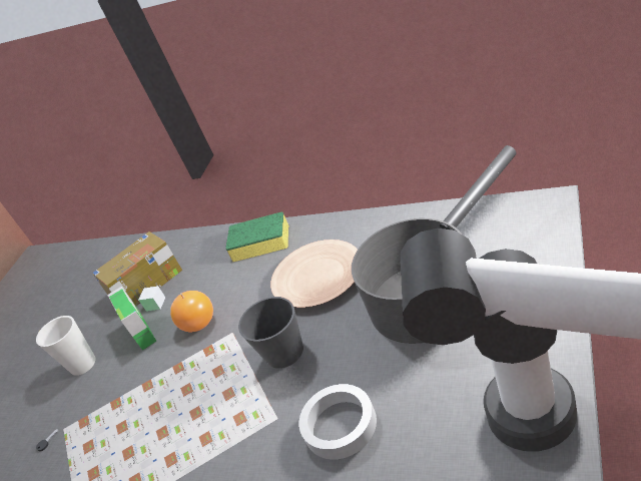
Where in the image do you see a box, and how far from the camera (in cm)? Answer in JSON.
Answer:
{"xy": [131, 318], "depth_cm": 111.2}

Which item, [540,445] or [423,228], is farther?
[423,228]

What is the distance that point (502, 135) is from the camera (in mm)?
2745

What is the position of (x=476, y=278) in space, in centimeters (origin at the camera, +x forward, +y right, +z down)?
(65.7, 15.2, 3.7)

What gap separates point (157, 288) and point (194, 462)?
1.249 ft

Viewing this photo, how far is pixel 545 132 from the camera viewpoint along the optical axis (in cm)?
266.7

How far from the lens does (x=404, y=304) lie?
66.2 cm

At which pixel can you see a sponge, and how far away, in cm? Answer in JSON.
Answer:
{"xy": [257, 236], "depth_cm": 123.2}

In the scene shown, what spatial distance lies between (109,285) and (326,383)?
0.46 m

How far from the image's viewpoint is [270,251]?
1239 mm

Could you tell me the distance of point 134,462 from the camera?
0.97m

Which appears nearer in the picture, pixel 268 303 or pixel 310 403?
pixel 310 403

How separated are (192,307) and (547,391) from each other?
0.58 m

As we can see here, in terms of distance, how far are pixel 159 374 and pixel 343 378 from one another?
316 mm

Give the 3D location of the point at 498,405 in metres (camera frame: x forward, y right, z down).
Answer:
(0.807, 0.214, 0.198)

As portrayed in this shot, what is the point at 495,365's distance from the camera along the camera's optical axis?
2.448 feet

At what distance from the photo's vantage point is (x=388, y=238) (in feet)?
3.44

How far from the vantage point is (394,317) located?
0.94 m

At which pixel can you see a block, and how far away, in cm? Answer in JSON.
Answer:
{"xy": [151, 299], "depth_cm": 120.5}

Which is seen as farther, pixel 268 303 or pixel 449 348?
pixel 268 303

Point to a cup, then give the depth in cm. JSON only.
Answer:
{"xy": [269, 324], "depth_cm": 104.4}
